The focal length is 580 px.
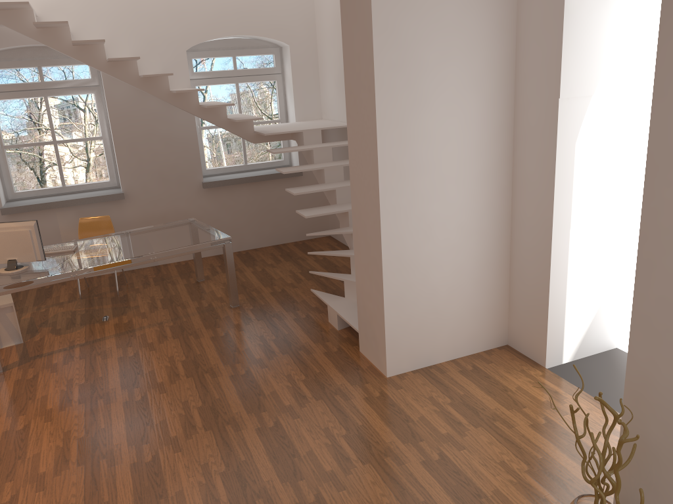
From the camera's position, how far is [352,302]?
5.42 m

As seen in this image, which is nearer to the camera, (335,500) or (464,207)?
(335,500)

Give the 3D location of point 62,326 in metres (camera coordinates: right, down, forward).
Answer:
(-2.73, 0.74, 5.79)

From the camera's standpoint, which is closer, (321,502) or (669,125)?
(669,125)

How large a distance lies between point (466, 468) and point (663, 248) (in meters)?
1.92

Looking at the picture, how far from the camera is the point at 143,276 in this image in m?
7.11

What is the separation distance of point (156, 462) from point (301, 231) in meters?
4.85

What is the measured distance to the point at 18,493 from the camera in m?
3.44

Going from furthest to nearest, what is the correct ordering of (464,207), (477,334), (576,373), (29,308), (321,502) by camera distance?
(29,308) > (576,373) > (477,334) > (464,207) > (321,502)

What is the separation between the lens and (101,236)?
6.10 m

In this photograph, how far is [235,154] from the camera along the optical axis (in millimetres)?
9631

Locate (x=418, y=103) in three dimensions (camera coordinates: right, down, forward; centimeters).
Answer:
(55, -101, 395)

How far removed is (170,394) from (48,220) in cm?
359

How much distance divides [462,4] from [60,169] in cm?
533

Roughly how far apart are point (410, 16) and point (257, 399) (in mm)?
2855

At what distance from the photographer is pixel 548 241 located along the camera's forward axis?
13.7 feet

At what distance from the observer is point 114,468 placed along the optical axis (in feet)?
11.8

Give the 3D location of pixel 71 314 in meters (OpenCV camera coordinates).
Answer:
(-2.76, 0.65, 6.09)

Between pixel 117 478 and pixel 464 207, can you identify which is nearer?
pixel 117 478

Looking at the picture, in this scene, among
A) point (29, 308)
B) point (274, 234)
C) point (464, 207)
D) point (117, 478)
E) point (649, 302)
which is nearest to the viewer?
point (649, 302)

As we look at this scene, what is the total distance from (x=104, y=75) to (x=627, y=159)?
18.2 feet

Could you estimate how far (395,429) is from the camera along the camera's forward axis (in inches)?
150

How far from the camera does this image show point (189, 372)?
472 centimetres
